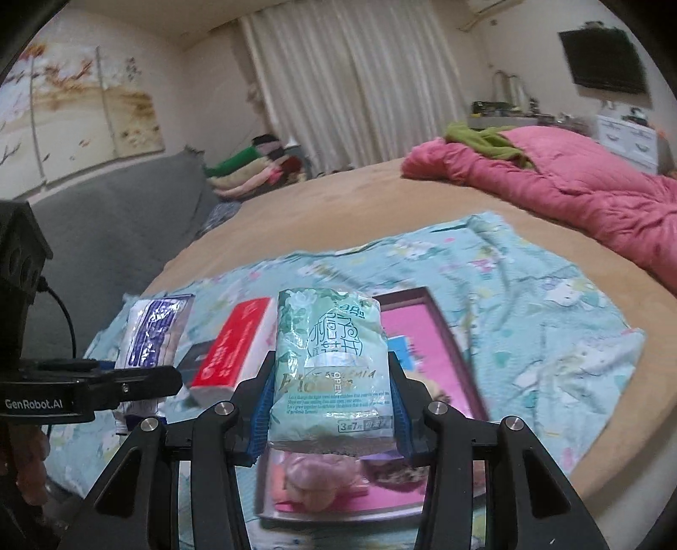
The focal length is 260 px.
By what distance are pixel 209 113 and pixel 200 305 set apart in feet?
8.96

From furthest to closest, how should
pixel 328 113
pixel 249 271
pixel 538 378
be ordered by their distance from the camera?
pixel 328 113, pixel 249 271, pixel 538 378

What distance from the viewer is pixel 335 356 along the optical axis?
0.10m

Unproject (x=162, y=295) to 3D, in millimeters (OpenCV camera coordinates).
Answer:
(-553, 58, 691)

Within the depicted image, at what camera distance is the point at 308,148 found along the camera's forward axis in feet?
8.50

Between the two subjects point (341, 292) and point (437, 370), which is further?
point (437, 370)

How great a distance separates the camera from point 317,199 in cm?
119.0

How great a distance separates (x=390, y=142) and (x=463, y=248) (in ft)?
8.42

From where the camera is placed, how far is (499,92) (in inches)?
88.68

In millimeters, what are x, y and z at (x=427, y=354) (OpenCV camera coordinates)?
(112, 99, 307)

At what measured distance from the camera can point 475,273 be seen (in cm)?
41.0

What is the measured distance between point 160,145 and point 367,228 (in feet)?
5.94

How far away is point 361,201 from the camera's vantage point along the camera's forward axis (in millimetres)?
973

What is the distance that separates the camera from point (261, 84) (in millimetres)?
2128

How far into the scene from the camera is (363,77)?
2.22 metres

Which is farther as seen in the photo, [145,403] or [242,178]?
[242,178]

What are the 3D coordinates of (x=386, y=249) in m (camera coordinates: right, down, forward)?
(0.108, -0.059, 0.590)

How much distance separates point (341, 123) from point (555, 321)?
278.3cm

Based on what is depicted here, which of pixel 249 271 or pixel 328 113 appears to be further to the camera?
pixel 328 113

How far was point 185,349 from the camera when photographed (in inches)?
18.07

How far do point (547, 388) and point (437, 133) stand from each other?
3.10m

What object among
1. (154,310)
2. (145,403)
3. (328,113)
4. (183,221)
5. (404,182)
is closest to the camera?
(145,403)

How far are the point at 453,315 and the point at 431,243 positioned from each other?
0.807ft
